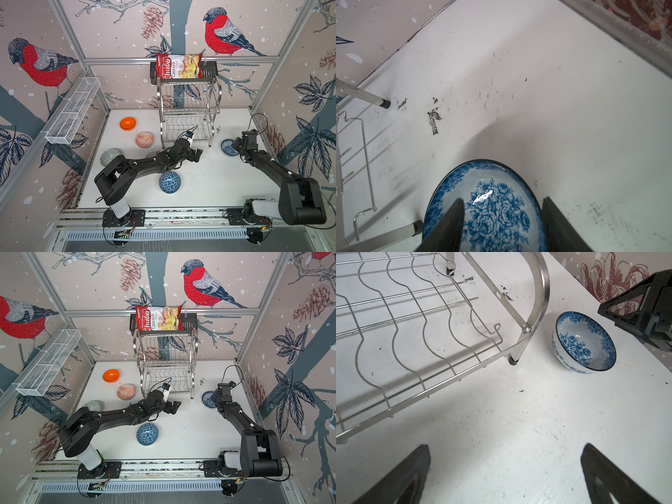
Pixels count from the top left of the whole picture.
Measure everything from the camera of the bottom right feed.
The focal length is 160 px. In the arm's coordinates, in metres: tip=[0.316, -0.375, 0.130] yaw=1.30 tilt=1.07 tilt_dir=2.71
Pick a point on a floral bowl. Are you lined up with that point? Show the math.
Floral bowl: at (584, 347)
Where the gripper would land, going straight down: (475, 462)
Gap right in the image: about 0.198 m
Gap up in the image: about 0.186 m
Image right, in the arm's axes = (cos(yaw), sin(yaw)) = (cos(1.30), sin(1.30)) = (0.267, 0.964)
Image up, in the arm's axes = (-sin(yaw), cos(yaw)) = (-0.964, 0.267)
Move = gap right * image right + gap up * image up = 0.198 * (0.267, 0.964) + 0.186 * (-0.964, 0.267) = (-0.126, 0.241) m
Goal = tip + move = (0.316, -0.375) + (-0.126, 0.241) = (0.190, -0.134) m
Length of the move = sqrt((-0.126)^2 + 0.241^2) = 0.272 m
Lined up (within 0.02 m)? 0.272 >= 0.02, so no
